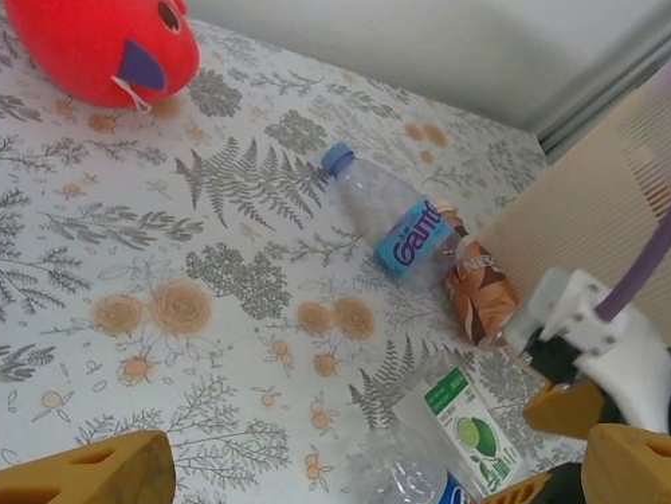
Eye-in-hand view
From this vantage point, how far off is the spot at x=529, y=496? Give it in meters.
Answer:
0.238 m
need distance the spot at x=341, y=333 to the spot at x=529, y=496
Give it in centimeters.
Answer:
22.2 cm
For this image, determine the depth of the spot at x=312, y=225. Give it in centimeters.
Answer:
48.4 cm
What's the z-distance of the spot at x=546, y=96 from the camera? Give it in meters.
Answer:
0.873 m
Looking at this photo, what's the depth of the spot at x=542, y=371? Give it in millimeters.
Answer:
223 mm
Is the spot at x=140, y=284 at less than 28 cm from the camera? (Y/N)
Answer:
N
